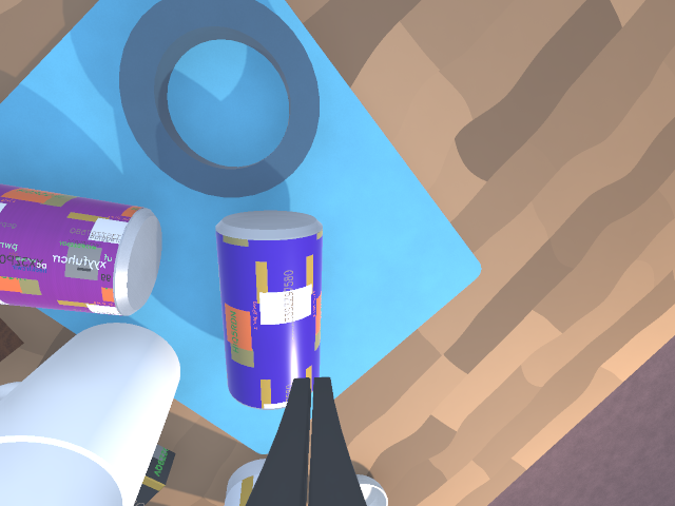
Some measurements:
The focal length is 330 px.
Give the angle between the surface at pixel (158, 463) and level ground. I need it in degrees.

90°

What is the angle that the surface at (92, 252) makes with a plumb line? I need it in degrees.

65°

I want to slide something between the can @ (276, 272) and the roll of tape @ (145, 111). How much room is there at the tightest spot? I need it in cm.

1.2cm

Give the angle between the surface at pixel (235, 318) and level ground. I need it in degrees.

41°

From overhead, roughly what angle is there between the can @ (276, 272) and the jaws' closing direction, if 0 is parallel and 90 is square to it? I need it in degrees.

87°

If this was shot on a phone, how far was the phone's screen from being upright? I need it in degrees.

70°

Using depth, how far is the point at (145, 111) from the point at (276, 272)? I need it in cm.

11.8cm

